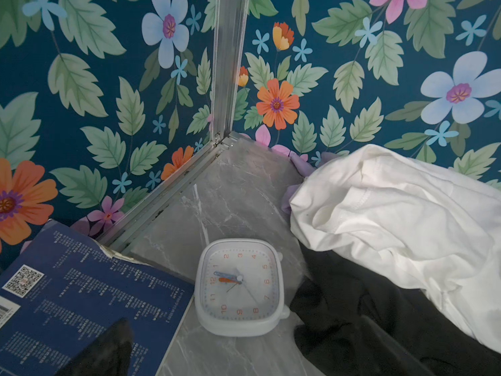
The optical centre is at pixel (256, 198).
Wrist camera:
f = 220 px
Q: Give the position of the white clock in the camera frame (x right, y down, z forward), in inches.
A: (-0.2, 3.9, 8.8)
